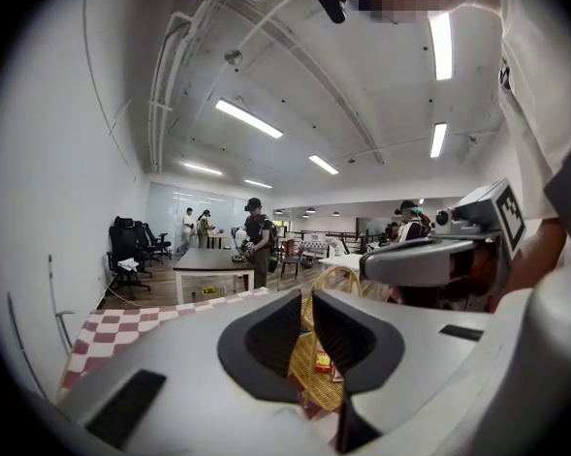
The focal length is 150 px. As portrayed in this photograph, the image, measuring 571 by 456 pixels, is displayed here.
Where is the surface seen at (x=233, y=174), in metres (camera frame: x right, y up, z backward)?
(-2.049, 2.031, -5.313)

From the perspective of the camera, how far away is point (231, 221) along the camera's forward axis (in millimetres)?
5547

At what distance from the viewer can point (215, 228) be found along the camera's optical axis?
16.987ft

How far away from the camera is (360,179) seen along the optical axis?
4.181m

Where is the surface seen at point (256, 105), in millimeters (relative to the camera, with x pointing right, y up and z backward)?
(-625, 2395, -2305)

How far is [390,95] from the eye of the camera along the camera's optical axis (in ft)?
4.730

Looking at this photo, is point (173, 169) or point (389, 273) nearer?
point (389, 273)

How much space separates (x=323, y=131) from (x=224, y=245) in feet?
16.023

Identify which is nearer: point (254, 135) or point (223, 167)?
point (254, 135)

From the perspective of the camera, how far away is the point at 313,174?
16.838 feet

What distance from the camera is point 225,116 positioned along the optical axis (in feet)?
8.775

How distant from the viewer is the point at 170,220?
420.1 cm

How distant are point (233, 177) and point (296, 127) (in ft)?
10.918

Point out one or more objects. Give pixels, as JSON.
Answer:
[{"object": "basket", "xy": [315, 368]}]

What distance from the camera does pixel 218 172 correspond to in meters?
4.333

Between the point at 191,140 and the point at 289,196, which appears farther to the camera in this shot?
the point at 289,196

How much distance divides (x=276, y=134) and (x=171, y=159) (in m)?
4.167

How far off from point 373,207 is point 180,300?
5.315 meters
